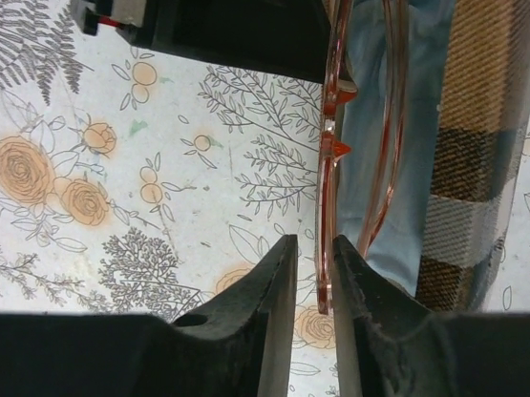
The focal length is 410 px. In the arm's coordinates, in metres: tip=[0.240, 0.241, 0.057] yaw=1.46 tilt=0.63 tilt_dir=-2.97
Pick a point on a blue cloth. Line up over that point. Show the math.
Blue cloth: pixel (393, 253)
Going straight down, the gripper lands at: (333, 206)
Offset right in the image ≈ 0.028 m
Offset up in the image ≈ -0.023 m
Image right, in the arm's axes = (cos(yaw), sin(yaw)) = (cos(1.46), sin(1.46)) = (0.111, 0.994)
Image up, in the arm's axes = (-sin(yaw), cos(yaw)) = (-0.994, 0.111)
Move = offset right · image right + offset up · image up = 0.028 · (0.111, 0.994) + (-0.023) · (-0.994, 0.111) = (0.026, 0.025) m
New position = tip + move = (0.240, 0.241) + (0.026, 0.025) = (0.266, 0.266) m
Distance to move = √(0.026² + 0.025²) = 0.036 m
Lined up before the move (within 0.02 m)? 0.036 ≥ 0.02, so no
